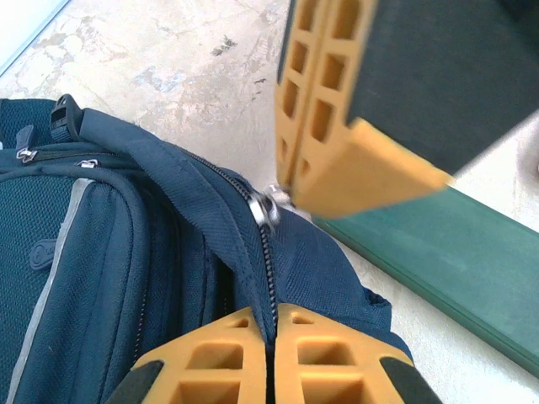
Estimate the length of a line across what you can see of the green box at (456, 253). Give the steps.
Physical size ≈ 7.2 cm
Opposite edges: (425, 299), (488, 207)
Size in pixels = √((488 - 425)² + (299 - 207)²) = 112 px
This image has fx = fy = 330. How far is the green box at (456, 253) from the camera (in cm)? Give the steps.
Distance = focal length × physical size / size in pixels = 330 × 7.2 / 112 = 21.2 cm
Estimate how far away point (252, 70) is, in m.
0.341
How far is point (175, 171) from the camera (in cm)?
9.7
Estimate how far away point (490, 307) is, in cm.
18.6
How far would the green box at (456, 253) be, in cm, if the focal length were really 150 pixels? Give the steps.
Distance = focal length × physical size / size in pixels = 150 × 7.2 / 112 = 9.6 cm
